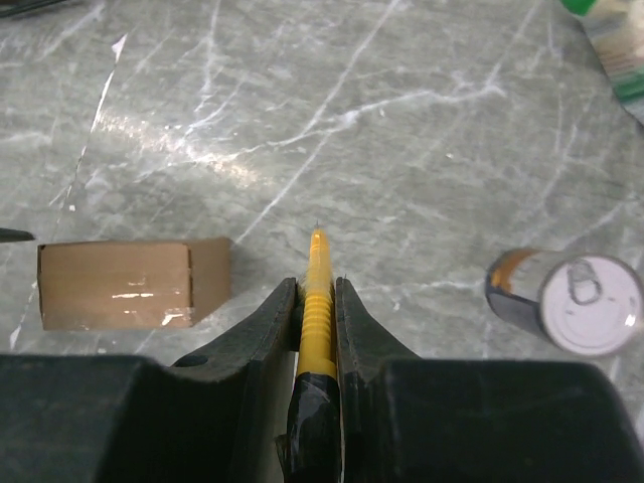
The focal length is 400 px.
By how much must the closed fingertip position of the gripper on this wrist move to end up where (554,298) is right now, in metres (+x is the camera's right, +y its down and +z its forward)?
(0.163, 0.023, 0.125)

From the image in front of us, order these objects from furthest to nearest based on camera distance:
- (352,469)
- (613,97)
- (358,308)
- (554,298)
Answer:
1. (613,97)
2. (554,298)
3. (358,308)
4. (352,469)

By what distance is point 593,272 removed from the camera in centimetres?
27.4

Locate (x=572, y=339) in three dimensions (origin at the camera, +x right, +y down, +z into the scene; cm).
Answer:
(17.0, 7.0, 27.4)

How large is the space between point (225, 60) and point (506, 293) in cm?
33.2

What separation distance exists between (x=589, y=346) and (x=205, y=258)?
288 millimetres

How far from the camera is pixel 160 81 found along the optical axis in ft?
1.242

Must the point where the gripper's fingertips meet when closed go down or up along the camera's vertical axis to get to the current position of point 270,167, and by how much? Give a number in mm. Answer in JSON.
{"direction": "up", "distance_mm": 87}

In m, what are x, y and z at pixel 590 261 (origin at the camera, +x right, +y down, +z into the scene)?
(0.182, 0.015, 0.274)

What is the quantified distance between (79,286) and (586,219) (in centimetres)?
44.0

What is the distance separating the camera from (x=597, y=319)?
0.274 metres

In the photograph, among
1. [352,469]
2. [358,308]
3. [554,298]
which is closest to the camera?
[352,469]

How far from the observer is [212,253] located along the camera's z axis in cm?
32.6

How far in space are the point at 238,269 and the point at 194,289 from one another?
0.325 feet

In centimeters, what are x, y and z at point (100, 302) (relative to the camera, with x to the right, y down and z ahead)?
(-16.3, 4.5, 27.9)

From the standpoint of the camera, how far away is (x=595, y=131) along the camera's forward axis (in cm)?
37.7

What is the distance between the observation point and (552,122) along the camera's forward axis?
14.83 inches

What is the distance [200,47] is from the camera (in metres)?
0.378

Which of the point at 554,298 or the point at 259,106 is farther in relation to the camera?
the point at 259,106

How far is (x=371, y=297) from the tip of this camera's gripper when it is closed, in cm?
24.0

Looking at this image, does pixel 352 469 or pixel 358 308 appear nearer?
pixel 352 469

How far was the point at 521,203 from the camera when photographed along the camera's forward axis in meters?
0.379

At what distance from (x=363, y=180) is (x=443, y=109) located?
0.102 m

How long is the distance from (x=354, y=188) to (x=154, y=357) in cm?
25.5

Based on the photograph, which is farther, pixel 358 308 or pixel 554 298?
pixel 554 298

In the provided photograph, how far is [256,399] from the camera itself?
0.064m

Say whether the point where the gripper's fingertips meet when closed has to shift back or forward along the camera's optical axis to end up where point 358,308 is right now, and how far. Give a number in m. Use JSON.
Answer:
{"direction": "back", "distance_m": 0.038}
